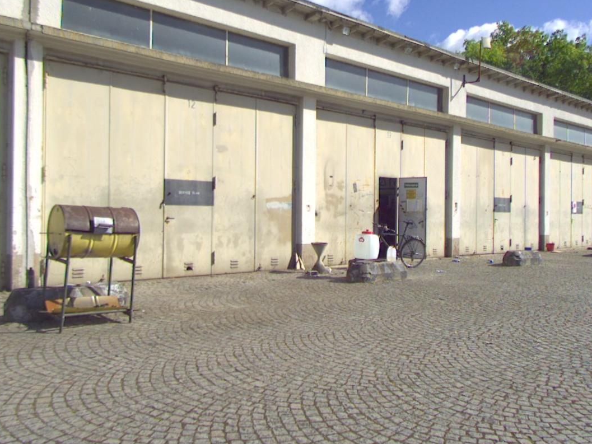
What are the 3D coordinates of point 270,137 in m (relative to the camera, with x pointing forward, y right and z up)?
(11.81, -0.55, 1.74)

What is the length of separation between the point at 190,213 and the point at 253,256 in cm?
175

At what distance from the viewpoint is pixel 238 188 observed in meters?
11.3

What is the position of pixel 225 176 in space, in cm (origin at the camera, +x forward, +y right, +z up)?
(1108, -141, 88)

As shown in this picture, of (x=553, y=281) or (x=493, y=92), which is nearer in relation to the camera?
(x=553, y=281)

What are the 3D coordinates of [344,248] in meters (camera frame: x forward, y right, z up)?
(13.42, 1.16, -0.62)

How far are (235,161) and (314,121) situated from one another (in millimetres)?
2312

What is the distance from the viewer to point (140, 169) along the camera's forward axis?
9.82 metres

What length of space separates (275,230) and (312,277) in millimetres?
1583

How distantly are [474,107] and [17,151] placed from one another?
13.4 metres

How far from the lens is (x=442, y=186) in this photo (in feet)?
53.0

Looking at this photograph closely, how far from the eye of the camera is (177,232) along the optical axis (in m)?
10.4

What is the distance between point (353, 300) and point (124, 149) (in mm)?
4684

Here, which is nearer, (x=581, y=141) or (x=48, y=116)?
(x=48, y=116)

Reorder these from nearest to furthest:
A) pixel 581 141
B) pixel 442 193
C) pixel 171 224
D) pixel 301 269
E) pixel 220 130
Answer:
pixel 171 224
pixel 220 130
pixel 301 269
pixel 442 193
pixel 581 141

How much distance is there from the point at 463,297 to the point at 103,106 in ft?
21.9

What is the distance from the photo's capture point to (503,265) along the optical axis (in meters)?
14.2

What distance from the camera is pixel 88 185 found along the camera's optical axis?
9180 millimetres

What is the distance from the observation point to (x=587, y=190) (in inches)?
906

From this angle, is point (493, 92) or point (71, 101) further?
point (493, 92)

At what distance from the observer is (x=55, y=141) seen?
8.80 meters

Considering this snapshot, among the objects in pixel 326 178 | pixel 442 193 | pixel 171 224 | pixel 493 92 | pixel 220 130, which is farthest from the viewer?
pixel 493 92

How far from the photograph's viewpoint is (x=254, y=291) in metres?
9.04
